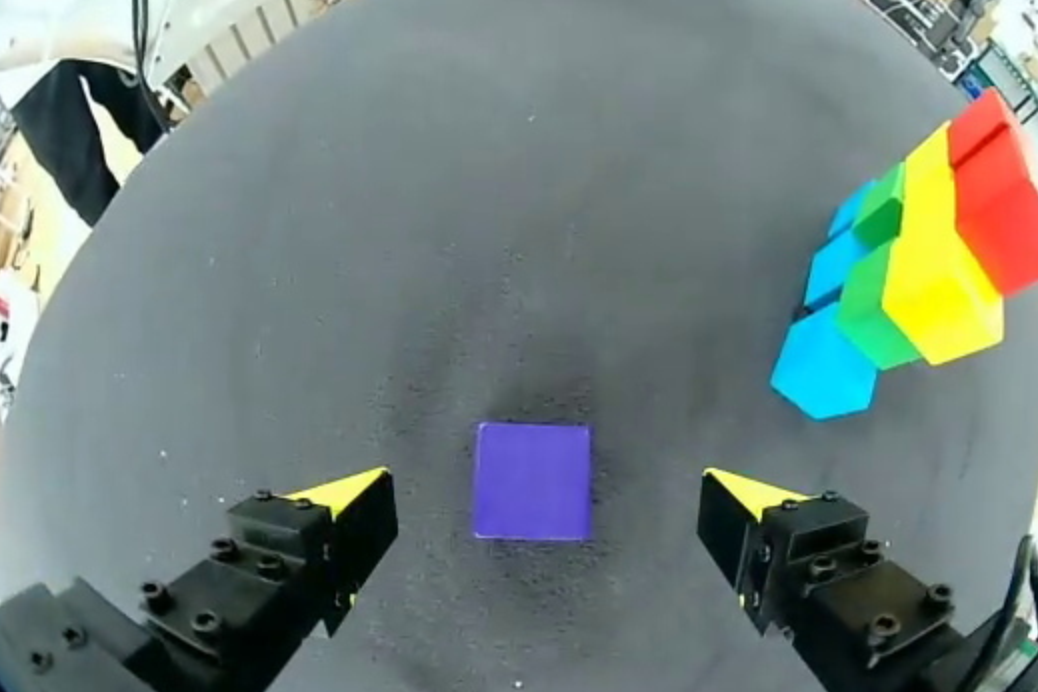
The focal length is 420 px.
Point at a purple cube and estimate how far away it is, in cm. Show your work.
Location: (533, 481)
Edge pixels: (475, 482), (591, 482)
Span in pixels = 591 - 475 = 116 px
True span ≈ 2.8 cm
Depth = focal length * true span / span in pixels = 420 * 2.8 / 116 = 10.1 cm
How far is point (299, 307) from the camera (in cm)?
13.2
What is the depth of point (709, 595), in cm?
11.8
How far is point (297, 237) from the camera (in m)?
0.140
